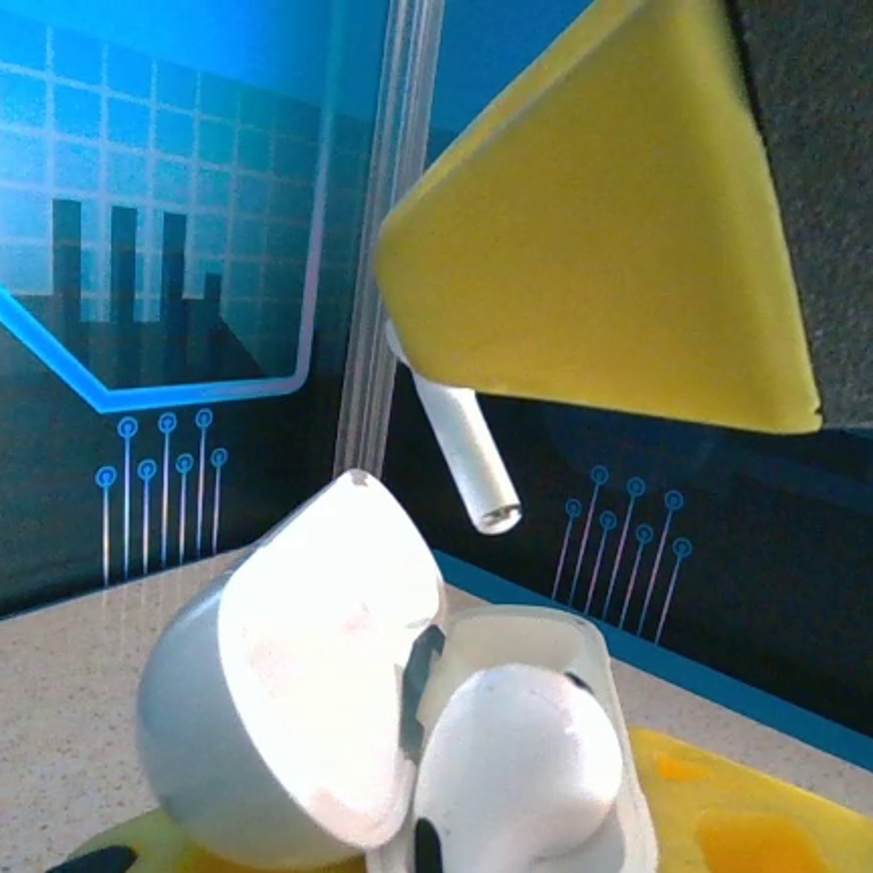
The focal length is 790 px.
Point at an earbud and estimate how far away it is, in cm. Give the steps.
Location: (524, 762)
Edges: (418, 772), (614, 802)
Apparent size = sqrt((614 - 418)^2 + (802 - 772)^2) = 198 px
Physical size: about 1.5 cm
Depth = focal length * physical size / apparent size = 790 * 1.5 / 198 = 6.0 cm
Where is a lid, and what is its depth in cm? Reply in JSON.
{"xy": [326, 611], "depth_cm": 7.0}
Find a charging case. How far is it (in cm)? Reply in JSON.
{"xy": [300, 686], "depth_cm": 5.9}
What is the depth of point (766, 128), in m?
0.05
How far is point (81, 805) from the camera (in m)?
0.41
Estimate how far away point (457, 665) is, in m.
0.08
